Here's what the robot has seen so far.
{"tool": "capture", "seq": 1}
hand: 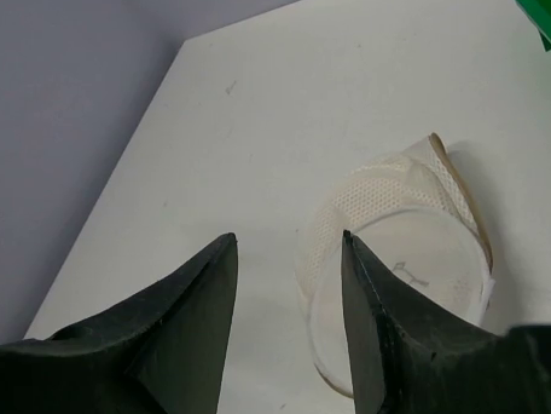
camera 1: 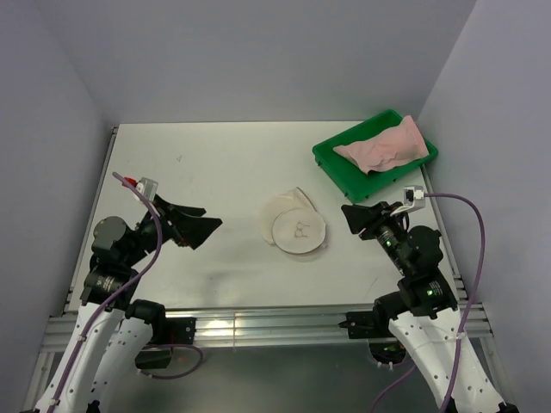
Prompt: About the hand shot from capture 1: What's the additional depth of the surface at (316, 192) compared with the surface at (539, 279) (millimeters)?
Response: roughly 185 mm

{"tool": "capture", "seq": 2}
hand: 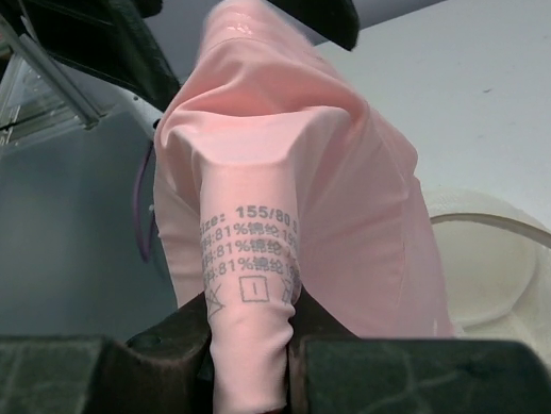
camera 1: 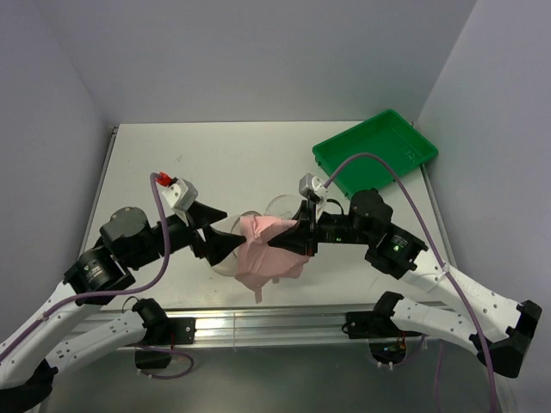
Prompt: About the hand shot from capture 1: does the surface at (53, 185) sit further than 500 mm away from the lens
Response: yes

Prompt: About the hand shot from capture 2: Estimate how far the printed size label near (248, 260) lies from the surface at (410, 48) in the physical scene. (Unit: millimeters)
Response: roughly 641 mm

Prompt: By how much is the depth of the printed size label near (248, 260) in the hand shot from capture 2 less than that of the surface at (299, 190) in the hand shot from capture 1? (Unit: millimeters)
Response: 461 mm

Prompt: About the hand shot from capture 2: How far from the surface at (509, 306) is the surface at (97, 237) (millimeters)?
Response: roughly 533 mm

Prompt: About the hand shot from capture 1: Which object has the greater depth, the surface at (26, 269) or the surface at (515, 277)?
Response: the surface at (26, 269)

